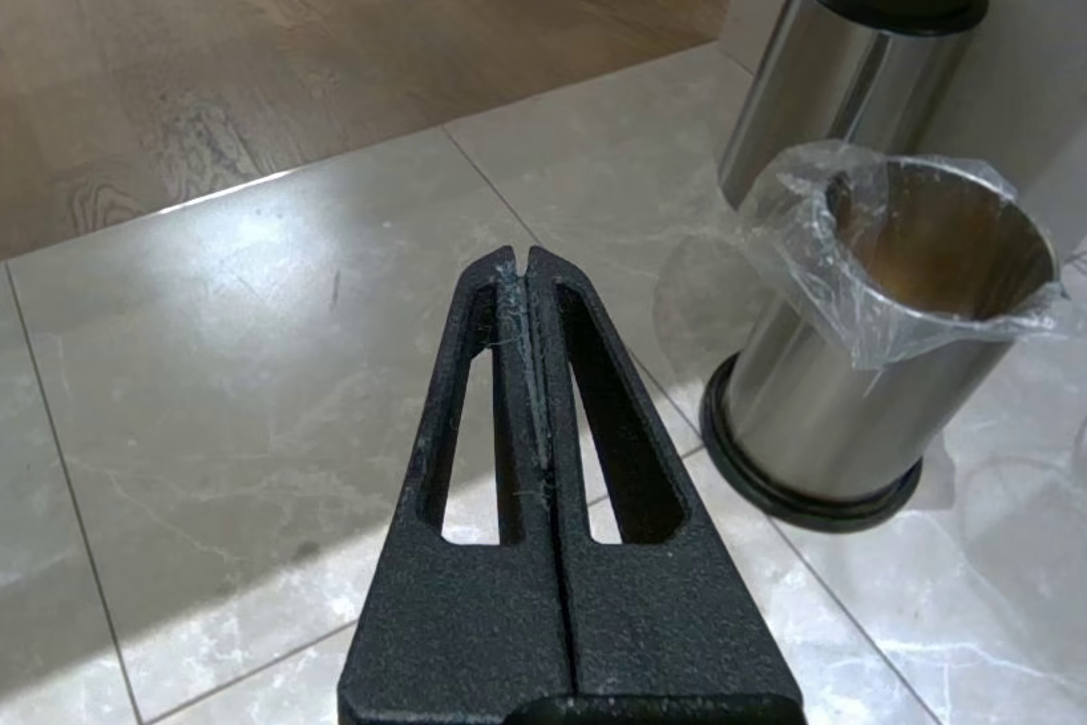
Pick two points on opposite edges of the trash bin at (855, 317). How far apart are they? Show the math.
Real size ≈ 36.3 cm
Opposite edges: (710, 446), (1006, 185)
Size in the image = √((1006 - 710)² + (446 - 185)²) = 395 px
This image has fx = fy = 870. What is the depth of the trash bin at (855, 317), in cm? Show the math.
Distance = focal length · real size / size in the image = 870 · 36.3 / 395 = 80.0 cm
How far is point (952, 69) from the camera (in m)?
0.96
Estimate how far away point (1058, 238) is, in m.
1.00
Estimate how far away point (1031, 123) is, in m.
0.99
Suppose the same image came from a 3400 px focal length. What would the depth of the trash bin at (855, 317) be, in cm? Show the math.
Distance = focal length · real size / size in the image = 3400 · 36.3 / 395 = 312.5 cm
